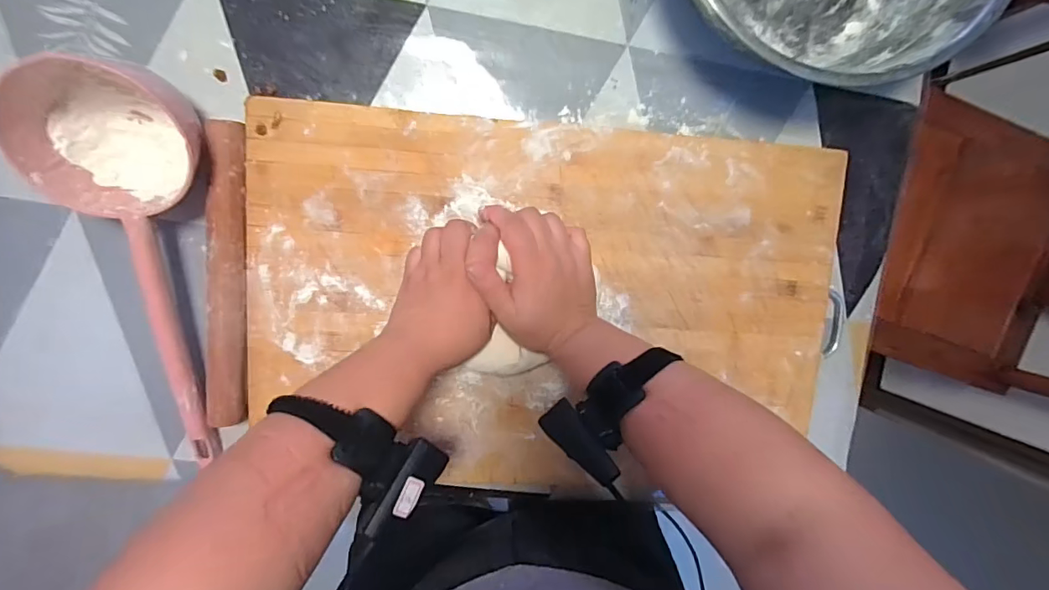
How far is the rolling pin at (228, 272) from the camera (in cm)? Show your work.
Edges: (226, 120), (224, 426)
True size ~ 26.8 cm
Size in the image = sqrt((226 - 224)**2 + (426 - 120)**2) = 306 px
Focal length ~ 480 px
Depth = focal length * true size / size in the image = 480 * 26.8 / 306 = 42.0 cm
